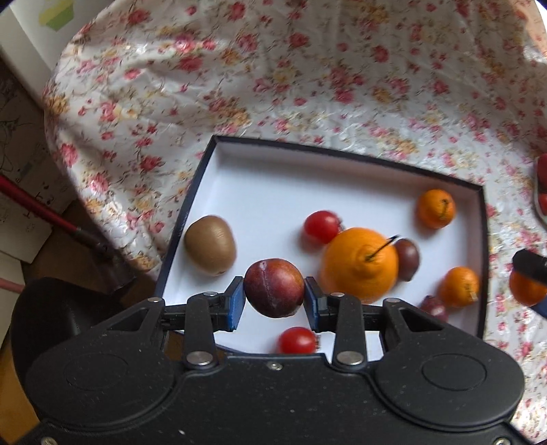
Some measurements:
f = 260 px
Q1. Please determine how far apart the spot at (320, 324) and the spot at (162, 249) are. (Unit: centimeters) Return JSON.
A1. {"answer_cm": 27.3}

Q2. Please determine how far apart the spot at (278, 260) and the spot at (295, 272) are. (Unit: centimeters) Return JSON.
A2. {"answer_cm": 1.2}

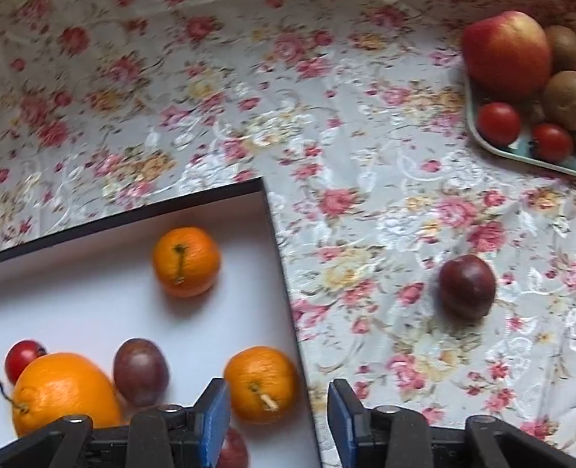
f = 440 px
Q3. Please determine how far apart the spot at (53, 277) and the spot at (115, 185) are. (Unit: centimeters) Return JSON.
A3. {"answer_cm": 8.7}

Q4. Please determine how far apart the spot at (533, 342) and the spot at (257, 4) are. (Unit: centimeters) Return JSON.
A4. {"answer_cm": 33.8}

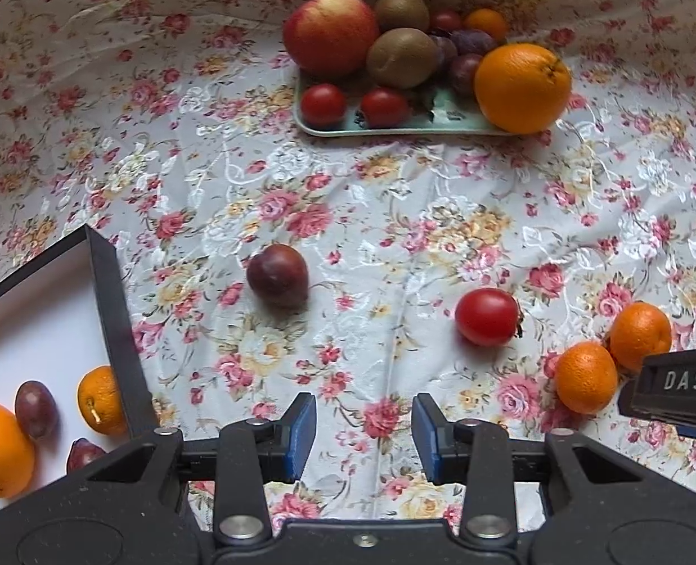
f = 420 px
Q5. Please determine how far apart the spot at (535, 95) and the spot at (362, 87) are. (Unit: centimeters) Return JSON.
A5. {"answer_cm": 13.9}

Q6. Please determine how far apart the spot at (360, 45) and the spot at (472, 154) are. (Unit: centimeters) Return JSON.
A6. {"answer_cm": 11.6}

